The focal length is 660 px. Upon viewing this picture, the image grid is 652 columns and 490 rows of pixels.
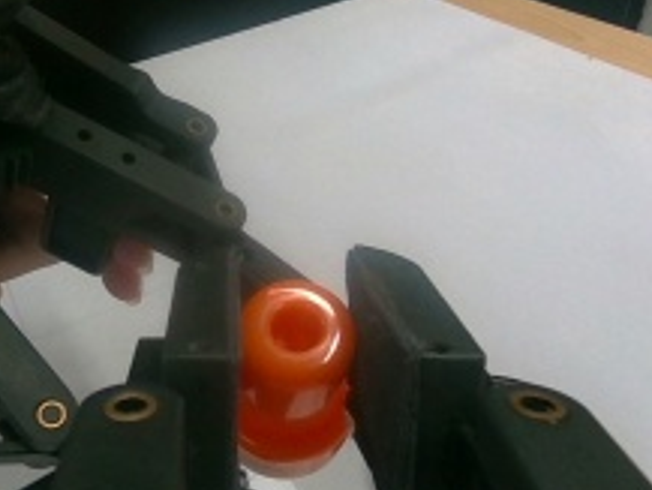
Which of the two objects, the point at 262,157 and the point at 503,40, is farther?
the point at 503,40

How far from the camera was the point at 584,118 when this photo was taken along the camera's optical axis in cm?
39.5

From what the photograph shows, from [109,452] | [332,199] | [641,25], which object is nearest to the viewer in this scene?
[109,452]

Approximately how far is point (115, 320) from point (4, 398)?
17.3cm

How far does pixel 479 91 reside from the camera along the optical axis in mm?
424

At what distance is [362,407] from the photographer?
3.60 inches

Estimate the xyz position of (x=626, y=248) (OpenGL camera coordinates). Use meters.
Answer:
(0.130, -0.002, -0.306)

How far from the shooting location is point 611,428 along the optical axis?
23.1 centimetres

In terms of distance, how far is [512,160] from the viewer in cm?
36.2

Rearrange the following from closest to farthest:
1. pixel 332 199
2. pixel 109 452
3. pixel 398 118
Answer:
pixel 109 452 < pixel 332 199 < pixel 398 118

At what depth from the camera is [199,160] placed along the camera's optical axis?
152mm

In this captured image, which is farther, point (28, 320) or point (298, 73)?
point (298, 73)

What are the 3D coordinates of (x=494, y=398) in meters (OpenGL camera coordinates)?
(0.018, -0.017, -0.073)

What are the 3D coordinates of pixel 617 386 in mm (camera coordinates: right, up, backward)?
(102, -50, -245)

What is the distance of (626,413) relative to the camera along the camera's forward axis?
0.775 ft

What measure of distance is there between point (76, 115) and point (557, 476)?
0.112 metres

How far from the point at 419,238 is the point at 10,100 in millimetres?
219

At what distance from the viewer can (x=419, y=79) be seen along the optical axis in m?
0.439

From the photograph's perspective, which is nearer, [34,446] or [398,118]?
[34,446]

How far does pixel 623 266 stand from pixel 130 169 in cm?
23.4

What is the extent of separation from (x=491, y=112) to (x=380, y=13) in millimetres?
175

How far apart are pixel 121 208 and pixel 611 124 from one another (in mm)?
327

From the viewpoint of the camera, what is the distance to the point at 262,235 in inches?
12.47
